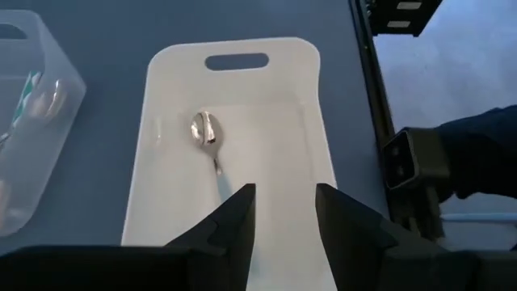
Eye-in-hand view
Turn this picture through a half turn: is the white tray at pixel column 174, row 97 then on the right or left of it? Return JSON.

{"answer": "right"}

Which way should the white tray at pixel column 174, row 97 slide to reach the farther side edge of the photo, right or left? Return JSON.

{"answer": "right"}

